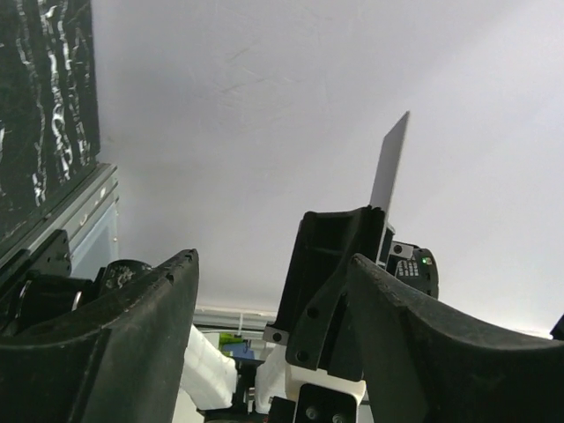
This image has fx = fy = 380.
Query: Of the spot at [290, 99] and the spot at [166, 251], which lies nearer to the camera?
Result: the spot at [290, 99]
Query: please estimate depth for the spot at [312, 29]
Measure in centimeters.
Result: 52.6 centimeters
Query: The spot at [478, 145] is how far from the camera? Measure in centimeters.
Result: 61.0 centimeters
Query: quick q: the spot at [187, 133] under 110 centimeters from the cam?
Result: yes
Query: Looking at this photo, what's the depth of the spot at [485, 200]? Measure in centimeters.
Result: 66.0 centimeters
